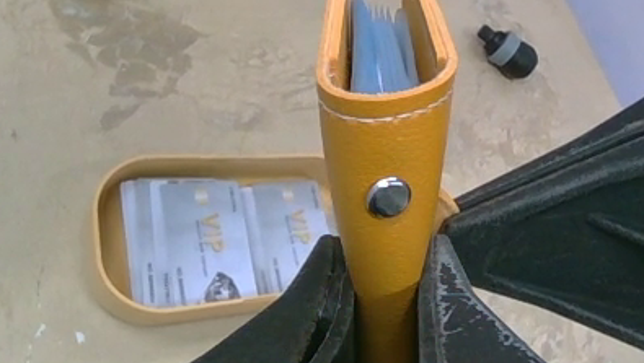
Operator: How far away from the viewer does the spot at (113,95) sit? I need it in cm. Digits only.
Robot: 52
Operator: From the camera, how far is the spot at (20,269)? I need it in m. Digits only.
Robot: 0.45
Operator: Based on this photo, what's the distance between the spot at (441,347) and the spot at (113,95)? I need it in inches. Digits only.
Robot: 19
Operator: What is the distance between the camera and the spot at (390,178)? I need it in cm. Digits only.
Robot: 10
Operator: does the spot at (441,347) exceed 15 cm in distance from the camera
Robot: nope
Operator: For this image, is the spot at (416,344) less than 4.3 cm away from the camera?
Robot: nope
